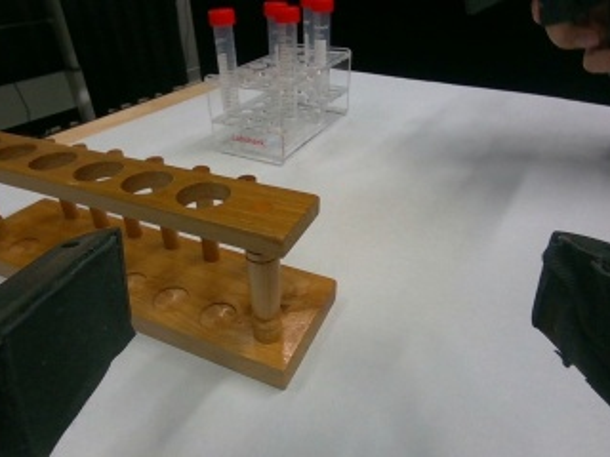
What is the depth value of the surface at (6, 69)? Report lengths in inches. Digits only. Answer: 67.7
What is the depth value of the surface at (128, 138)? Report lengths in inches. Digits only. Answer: 17.6
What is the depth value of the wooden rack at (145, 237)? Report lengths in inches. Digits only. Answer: 10.5
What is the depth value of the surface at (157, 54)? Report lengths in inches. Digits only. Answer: 96.0
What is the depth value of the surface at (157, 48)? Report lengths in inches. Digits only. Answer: 95.5
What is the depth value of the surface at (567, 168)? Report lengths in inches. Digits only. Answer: 14.6
